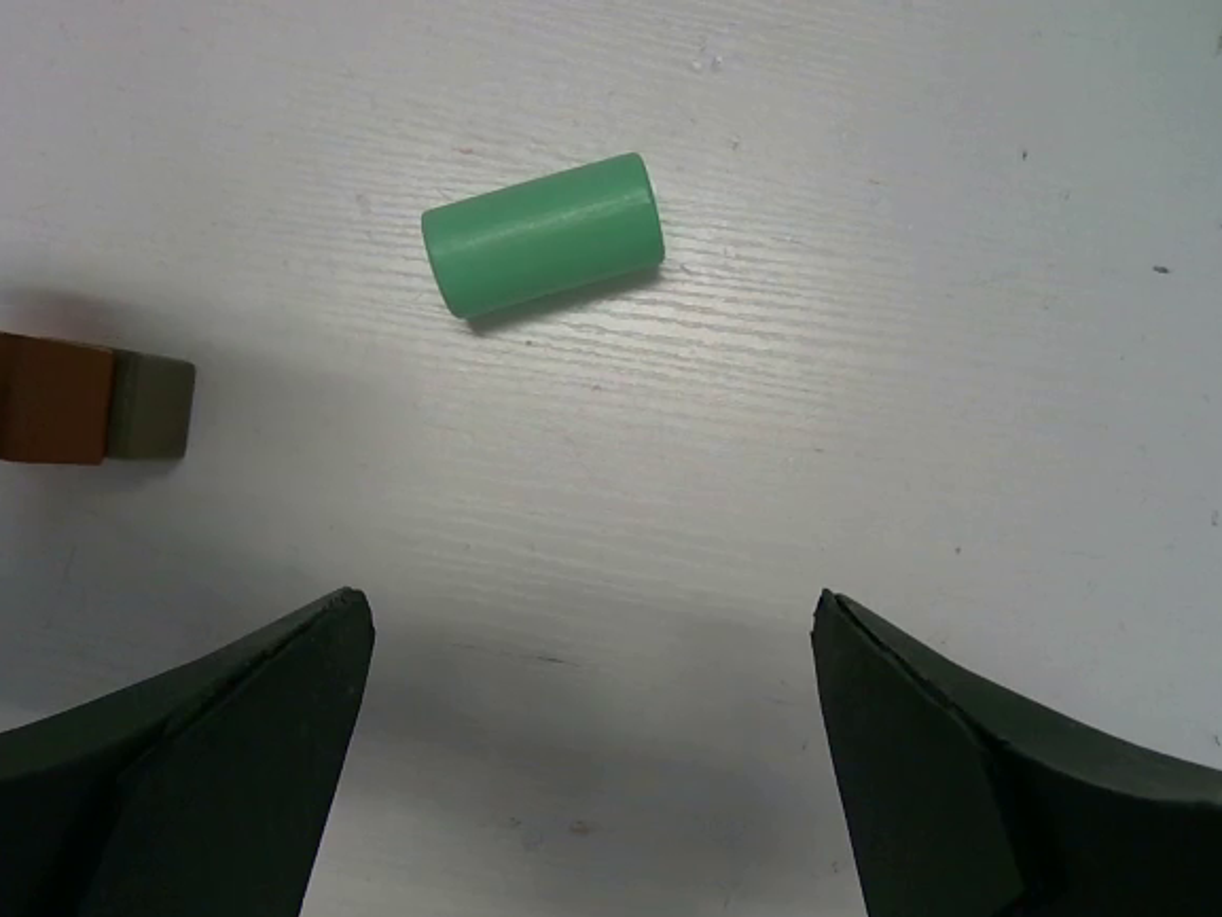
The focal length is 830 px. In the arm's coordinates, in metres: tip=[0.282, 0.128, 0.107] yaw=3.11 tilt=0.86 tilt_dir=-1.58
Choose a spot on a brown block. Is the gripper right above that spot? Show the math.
Brown block: at (28, 401)
Where the gripper would land: (614, 567)
Error right in the picture ≈ -0.137 m
Error up in the picture ≈ 0.043 m
Picture right, in the arm's axes = (cos(yaw), sin(yaw)) = (cos(3.11), sin(3.11)) = (-1.000, 0.032)
Picture up, in the arm's axes = (-sin(yaw), cos(yaw)) = (-0.032, -1.000)
Move = error right · picture right + error up · picture up = -0.137 · (-1.000, 0.032) + 0.043 · (-0.032, -1.000) = (0.136, -0.047) m
Goal = tip + move = (0.282, 0.128) + (0.136, -0.047) = (0.418, 0.081) m
Length of the move = √(0.136² + (-0.047)²) = 0.144 m
Lined up (within 0.02 m)? 0.144 ≥ 0.02, so no
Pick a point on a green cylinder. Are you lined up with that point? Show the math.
Green cylinder: at (574, 227)
Where the gripper would land: (614, 567)
Error right in the picture ≈ -0.010 m
Error up in the picture ≈ 0.090 m
Picture right, in the arm's axes = (cos(yaw), sin(yaw)) = (cos(3.11), sin(3.11)) = (-1.000, 0.032)
Picture up, in the arm's axes = (-sin(yaw), cos(yaw)) = (-0.032, -1.000)
Move = error right · picture right + error up · picture up = -0.010 · (-1.000, 0.032) + 0.090 · (-0.032, -1.000) = (0.007, -0.090) m
Goal = tip + move = (0.282, 0.128) + (0.007, -0.090) = (0.289, 0.038) m
Length of the move = √(0.007² + (-0.090)²) = 0.090 m
Lined up (within 0.02 m)? 0.090 ≥ 0.02, so no
